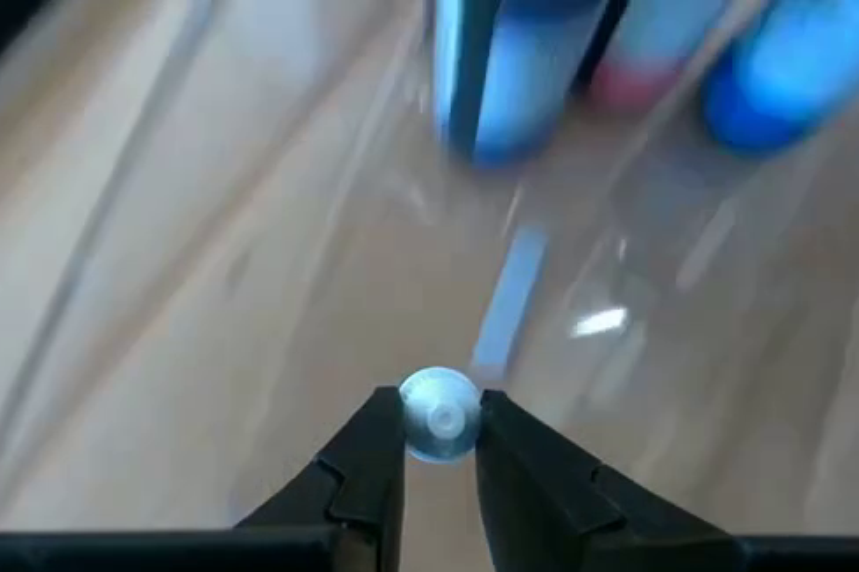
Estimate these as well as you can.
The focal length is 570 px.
Compute the x-y correction (end-effector frame, no approach) needed to point the gripper at the small white-capped food-coloring bottle @ (x=442, y=418). [inches]
Left: 0.1 inches, then up: 0.3 inches.
Estimate how far from the lens the small white-capped food-coloring bottle @ (x=442, y=418) is.
[a] 17.8 inches
[b] 8.2 inches
[c] 3.8 inches
c
